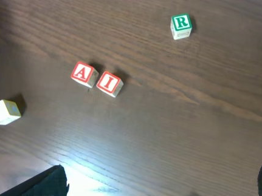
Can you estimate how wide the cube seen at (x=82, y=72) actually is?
~0.038 meters.

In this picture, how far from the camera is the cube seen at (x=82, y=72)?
~0.325 meters.

